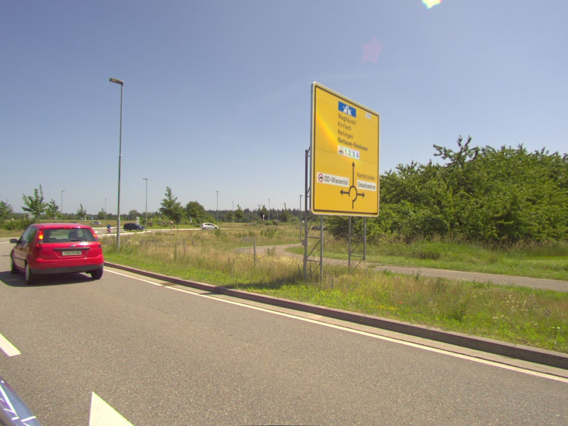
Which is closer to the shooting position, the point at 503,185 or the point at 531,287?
the point at 531,287

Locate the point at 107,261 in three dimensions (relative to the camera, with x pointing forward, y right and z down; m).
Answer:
(8.11, -4.06, 1.08)

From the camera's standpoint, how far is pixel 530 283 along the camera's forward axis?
1084 centimetres

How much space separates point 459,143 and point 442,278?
14788mm

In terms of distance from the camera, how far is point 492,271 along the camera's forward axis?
42.1 ft

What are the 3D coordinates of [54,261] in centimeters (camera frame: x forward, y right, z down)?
(737, -481, 98)

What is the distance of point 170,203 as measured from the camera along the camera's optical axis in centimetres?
3639

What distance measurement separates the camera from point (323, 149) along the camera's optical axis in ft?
28.2

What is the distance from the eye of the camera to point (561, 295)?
8.56 metres

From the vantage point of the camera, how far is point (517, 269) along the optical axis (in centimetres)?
1299

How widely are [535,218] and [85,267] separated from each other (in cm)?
2214

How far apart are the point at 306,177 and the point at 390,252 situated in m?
9.71

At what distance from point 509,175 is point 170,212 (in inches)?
1172

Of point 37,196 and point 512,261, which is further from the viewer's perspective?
point 37,196

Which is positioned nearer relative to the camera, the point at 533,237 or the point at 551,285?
the point at 551,285

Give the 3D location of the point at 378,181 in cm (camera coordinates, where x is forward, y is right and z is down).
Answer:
(1042, 278, -89)

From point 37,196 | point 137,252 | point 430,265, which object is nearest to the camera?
point 430,265

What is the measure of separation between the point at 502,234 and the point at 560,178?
40.3ft

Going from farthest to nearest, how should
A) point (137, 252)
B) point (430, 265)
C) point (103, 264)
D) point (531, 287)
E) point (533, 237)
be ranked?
point (533, 237)
point (137, 252)
point (430, 265)
point (531, 287)
point (103, 264)

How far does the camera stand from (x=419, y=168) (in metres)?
23.6

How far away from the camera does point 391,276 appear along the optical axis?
11209 mm

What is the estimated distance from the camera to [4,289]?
8.05 m

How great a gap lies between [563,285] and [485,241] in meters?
8.16
